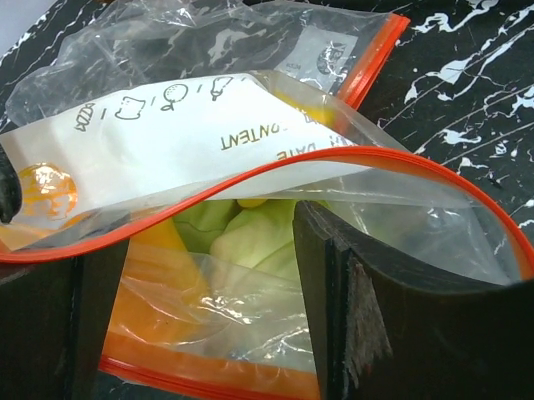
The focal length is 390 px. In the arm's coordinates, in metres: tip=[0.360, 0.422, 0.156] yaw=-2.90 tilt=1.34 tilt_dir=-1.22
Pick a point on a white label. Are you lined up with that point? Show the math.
White label: at (317, 59)
Going straight down, the gripper lands at: (211, 207)
Gap right in the picture ≈ 0.030 m
Gap up in the picture ≈ 0.149 m
Picture right, in the arm's axes = (cos(yaw), sin(yaw)) = (cos(-2.90), sin(-2.90)) = (-0.971, -0.239)
Picture up, in the arm's axes = (-sin(yaw), cos(yaw)) = (0.239, -0.971)
Move = gap right × picture right + gap up × picture up = 0.030 × (-0.971, -0.239) + 0.149 × (0.239, -0.971) = (0.006, -0.152) m
Target = tip + move = (0.360, 0.422) + (0.006, -0.152) = (0.366, 0.270) m
Length of the move = √(0.006² + (-0.152)²) = 0.152 m
Lined up (within 0.02 m)? 0.152 ≥ 0.02, so no
